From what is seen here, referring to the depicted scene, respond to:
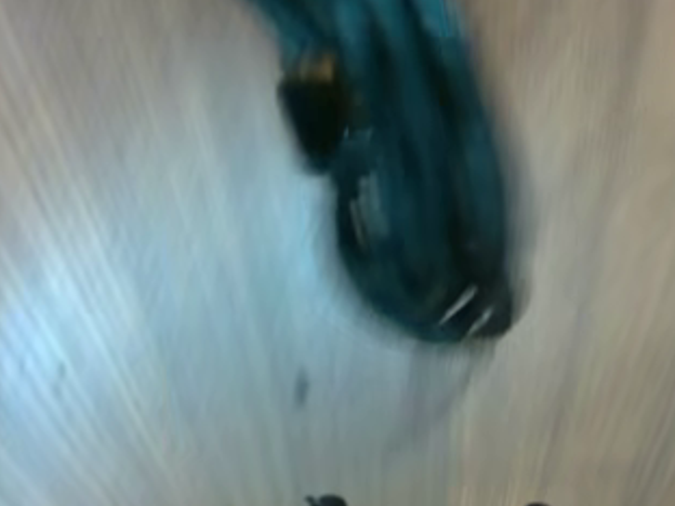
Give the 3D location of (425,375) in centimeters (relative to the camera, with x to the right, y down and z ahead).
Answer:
(4.0, 5.6, 31.4)

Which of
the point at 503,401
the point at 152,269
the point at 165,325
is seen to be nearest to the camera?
the point at 152,269

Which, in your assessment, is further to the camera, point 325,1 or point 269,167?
point 269,167

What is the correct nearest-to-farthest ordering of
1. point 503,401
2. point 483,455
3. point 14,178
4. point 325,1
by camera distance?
1. point 325,1
2. point 14,178
3. point 503,401
4. point 483,455

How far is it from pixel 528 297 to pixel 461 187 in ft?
0.243

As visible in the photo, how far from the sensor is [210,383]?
323 millimetres

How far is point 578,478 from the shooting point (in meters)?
0.366

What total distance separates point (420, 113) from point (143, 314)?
148 millimetres

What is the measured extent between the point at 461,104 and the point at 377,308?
88mm

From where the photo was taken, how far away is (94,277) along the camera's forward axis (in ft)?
0.931

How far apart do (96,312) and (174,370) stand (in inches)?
1.70

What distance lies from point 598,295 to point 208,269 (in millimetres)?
155

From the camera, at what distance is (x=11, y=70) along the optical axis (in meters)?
0.229

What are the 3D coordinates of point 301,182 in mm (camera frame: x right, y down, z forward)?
(-11, -24, 249)

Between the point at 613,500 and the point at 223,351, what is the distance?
0.789 feet

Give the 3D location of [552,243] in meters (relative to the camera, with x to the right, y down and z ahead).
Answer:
(0.082, -0.004, 0.260)

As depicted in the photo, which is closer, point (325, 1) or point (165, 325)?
point (325, 1)

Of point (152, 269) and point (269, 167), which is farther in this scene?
point (152, 269)

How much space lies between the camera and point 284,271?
27.6 centimetres

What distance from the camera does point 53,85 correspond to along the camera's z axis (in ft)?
0.758

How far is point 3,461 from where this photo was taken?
1.210 feet

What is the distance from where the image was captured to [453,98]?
0.211 metres

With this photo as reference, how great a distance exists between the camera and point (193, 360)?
1.027 feet
